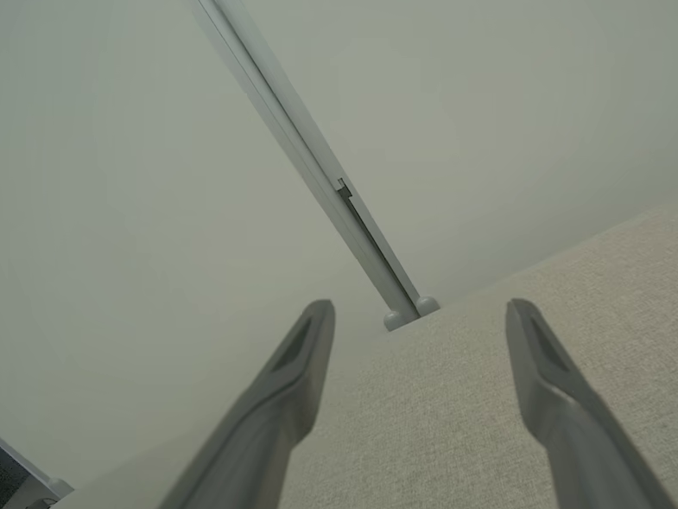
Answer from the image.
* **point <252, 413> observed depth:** 7.6 cm.
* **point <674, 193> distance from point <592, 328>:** 53.6 cm.
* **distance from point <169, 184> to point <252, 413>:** 77.9 cm.
